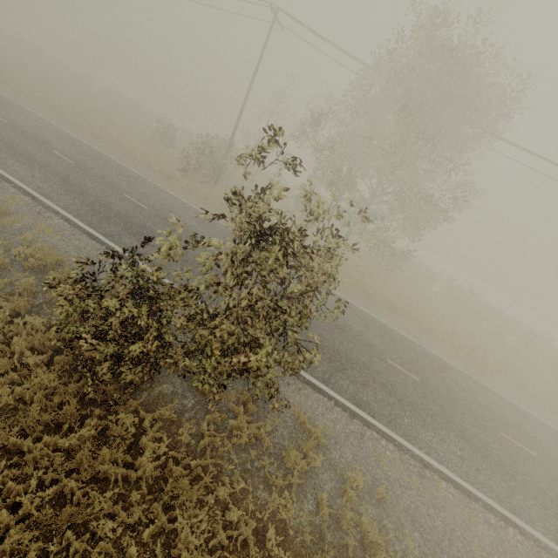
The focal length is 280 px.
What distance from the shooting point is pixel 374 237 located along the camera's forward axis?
17453 mm

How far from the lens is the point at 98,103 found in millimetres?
29297

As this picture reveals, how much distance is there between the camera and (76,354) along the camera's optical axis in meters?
4.82

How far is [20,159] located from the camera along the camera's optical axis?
42.1 ft

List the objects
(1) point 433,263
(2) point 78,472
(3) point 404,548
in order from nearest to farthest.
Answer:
(2) point 78,472
(3) point 404,548
(1) point 433,263

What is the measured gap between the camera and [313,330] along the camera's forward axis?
1147 centimetres

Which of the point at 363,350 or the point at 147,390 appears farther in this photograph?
the point at 363,350

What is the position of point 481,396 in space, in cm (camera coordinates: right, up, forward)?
(938, -543, 1291)

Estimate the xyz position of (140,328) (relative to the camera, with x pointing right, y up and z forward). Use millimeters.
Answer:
(-2364, -843, 4773)

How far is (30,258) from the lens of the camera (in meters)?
8.24

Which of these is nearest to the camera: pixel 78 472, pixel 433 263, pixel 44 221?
pixel 78 472

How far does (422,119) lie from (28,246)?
58.1 feet

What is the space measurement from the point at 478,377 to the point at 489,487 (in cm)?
765

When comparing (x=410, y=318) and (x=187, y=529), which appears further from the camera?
(x=410, y=318)

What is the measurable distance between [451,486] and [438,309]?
15.6 metres

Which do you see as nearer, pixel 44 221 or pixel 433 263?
pixel 44 221

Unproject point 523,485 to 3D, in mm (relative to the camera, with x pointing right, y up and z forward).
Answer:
(8115, -6842, 9258)

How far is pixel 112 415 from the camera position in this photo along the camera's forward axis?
244 inches
